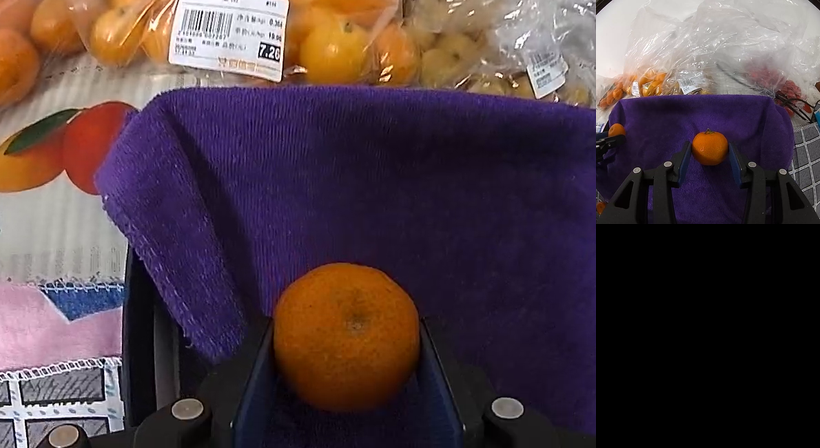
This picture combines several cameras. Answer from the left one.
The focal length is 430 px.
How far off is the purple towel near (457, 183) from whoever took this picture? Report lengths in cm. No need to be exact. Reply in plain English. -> The distance from the camera to the purple towel near (457, 183) is 17 centimeters.
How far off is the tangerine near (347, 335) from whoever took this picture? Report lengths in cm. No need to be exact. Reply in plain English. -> The distance from the camera to the tangerine near (347, 335) is 10 centimeters.
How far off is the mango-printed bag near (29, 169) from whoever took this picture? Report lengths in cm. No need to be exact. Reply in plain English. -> The distance from the camera to the mango-printed bag near (29, 169) is 15 centimeters.
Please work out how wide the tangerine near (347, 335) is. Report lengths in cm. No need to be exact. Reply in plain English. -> The breadth of the tangerine near (347, 335) is about 4 centimeters.
